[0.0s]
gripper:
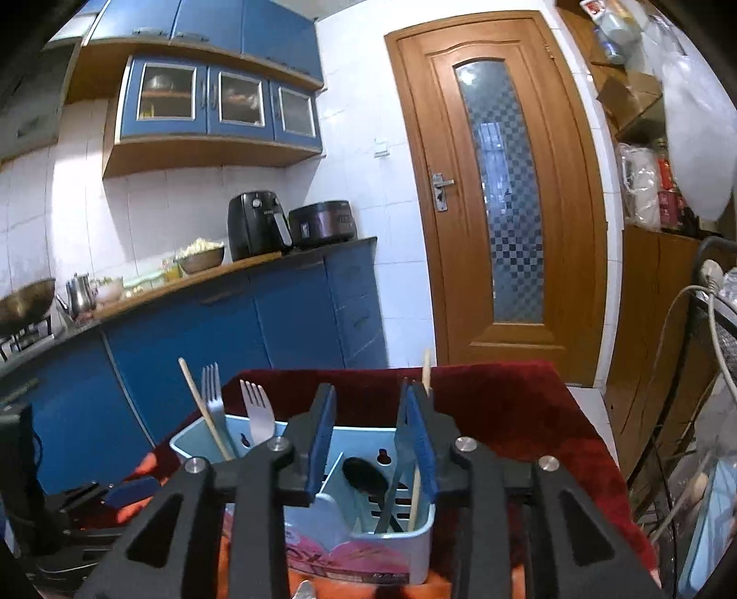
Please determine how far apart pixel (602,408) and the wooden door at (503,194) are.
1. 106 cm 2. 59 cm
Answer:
1. 106 cm
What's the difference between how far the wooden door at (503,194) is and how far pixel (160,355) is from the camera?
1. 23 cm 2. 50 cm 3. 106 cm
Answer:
2. 50 cm
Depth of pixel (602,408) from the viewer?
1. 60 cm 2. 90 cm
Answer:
2. 90 cm
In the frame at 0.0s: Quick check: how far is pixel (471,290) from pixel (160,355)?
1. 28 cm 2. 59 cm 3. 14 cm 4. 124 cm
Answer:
4. 124 cm
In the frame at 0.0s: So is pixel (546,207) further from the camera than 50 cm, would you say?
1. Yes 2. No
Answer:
1. Yes
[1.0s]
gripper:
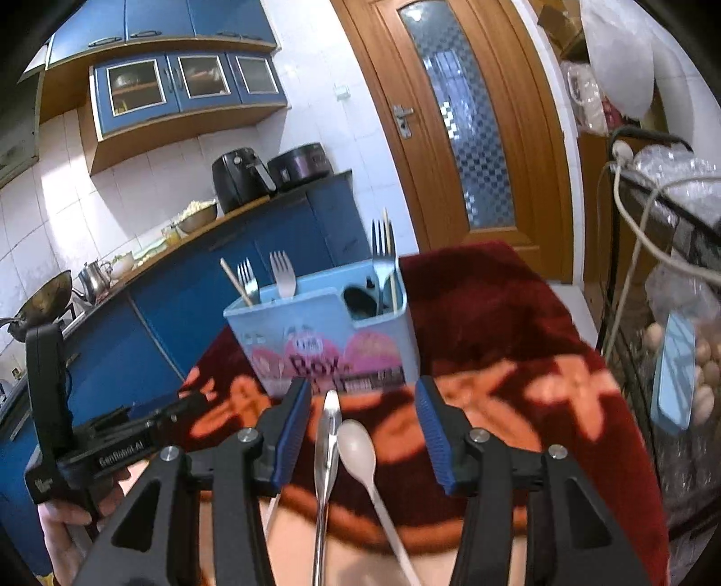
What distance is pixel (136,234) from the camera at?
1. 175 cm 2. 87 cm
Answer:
2. 87 cm
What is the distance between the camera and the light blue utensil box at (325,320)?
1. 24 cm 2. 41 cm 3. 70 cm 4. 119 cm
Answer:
1. 24 cm
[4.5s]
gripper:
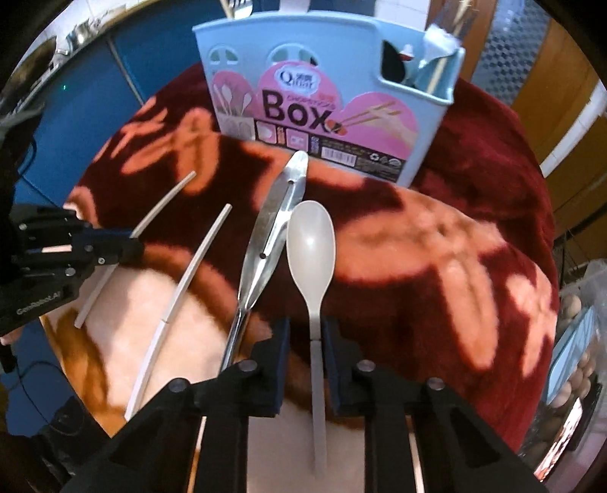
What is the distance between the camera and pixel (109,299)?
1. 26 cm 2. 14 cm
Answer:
2. 14 cm
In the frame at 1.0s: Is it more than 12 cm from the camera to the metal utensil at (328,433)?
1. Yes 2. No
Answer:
1. Yes
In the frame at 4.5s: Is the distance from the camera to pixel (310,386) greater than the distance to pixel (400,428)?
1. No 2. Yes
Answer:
2. Yes
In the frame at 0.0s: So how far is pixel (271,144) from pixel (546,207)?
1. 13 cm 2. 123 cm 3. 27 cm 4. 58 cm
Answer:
2. 123 cm
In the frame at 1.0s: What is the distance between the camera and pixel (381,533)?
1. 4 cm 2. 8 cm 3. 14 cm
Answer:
3. 14 cm
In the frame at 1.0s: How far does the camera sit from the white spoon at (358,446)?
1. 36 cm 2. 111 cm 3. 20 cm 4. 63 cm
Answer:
3. 20 cm
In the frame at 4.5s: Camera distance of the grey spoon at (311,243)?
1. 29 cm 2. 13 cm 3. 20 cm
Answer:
2. 13 cm
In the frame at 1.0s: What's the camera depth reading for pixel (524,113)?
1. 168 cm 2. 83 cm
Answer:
2. 83 cm
